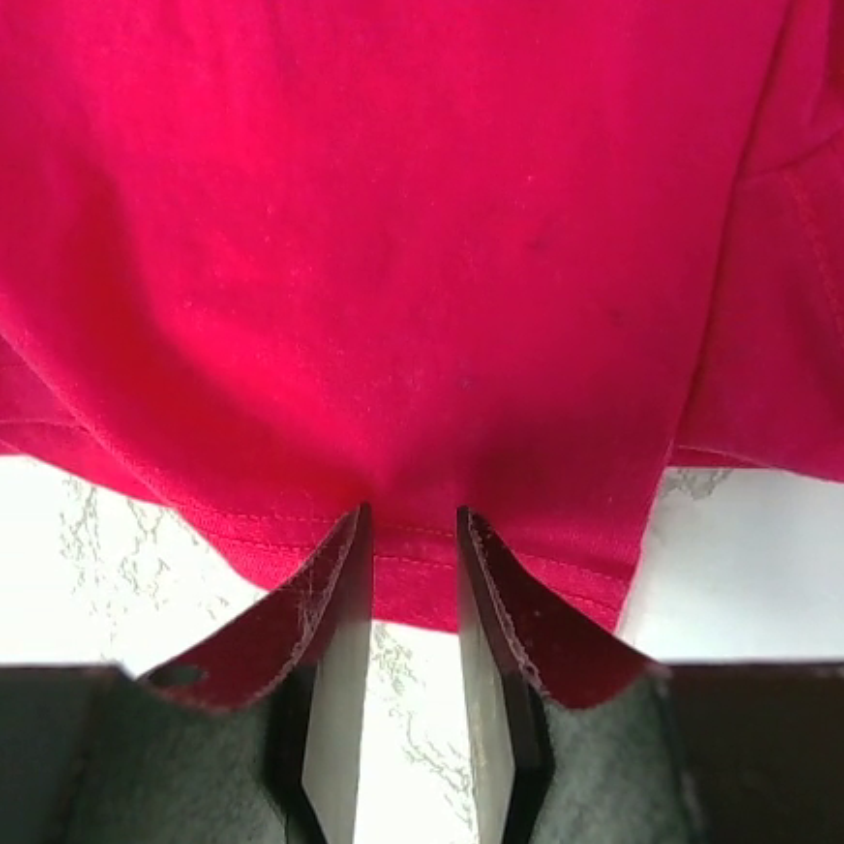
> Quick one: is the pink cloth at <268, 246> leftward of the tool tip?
yes
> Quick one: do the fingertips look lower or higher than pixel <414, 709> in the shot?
higher
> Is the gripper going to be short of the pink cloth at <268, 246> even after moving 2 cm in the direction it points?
yes
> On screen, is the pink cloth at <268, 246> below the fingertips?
no
